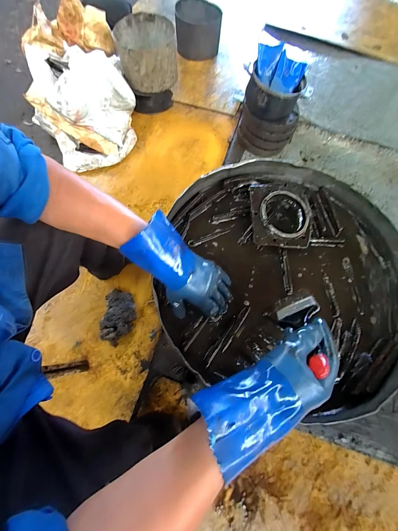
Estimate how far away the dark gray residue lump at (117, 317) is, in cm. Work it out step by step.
Opposite edges: (125, 291), (111, 345)
Actual span ~ 20.4 cm
Span in pixels = sqrt((125 - 111)**2 + (345 - 291)**2) = 56 px
Focal length ~ 230 px
Depth = focal length * actual span / span in pixels = 230 * 20.4 / 56 = 83.8 cm
